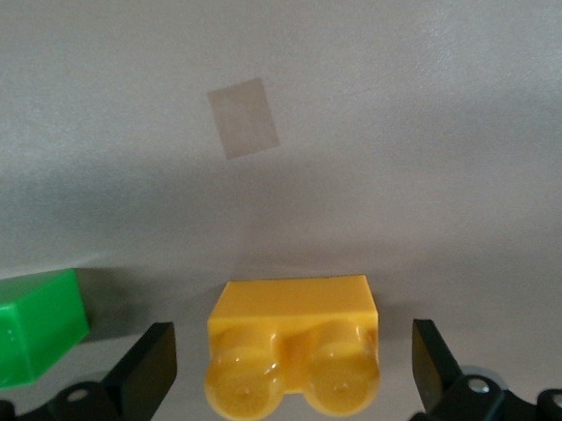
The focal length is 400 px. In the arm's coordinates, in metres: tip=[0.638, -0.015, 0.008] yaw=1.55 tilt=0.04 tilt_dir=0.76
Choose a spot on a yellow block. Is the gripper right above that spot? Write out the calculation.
Yellow block: at (294, 347)
Where the gripper would land: (295, 328)
Gap right in the picture ≈ 0.001 m
Gap up in the picture ≈ 0.004 m
Picture right, in the arm's axes = (cos(yaw), sin(yaw)) = (cos(1.55), sin(1.55)) = (0.021, 1.000)
Picture up, in the arm's axes = (-sin(yaw), cos(yaw)) = (-1.000, 0.021)
Move = gap right * picture right + gap up * picture up = 0.001 * (0.021, 1.000) + 0.004 * (-1.000, 0.021) = (-0.004, 0.001) m
New position = tip + move = (0.638, -0.015) + (-0.004, 0.001) = (0.634, -0.014) m
Distance to move = sqrt((-0.004)^2 + 0.001^2) = 0.004 m
Lined up (within 0.02 m)? 0.004 < 0.02, so yes
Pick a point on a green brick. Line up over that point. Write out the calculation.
Green brick: at (31, 329)
Where the gripper would land: (295, 328)
Gap right in the picture ≈ -0.095 m
Gap up in the picture ≈ 0.011 m
Picture right, in the arm's axes = (cos(yaw), sin(yaw)) = (cos(1.55), sin(1.55)) = (0.021, 1.000)
Picture up, in the arm's axes = (-sin(yaw), cos(yaw)) = (-1.000, 0.021)
Move = gap right * picture right + gap up * picture up = -0.095 * (0.021, 1.000) + 0.011 * (-1.000, 0.021) = (-0.013, -0.095) m
New position = tip + move = (0.638, -0.015) + (-0.013, -0.095) = (0.625, -0.110) m
Distance to move = sqrt((-0.013)^2 + (-0.095)^2) = 0.096 m
Lined up already (within 0.02 m)? 0.096 >= 0.02, so no
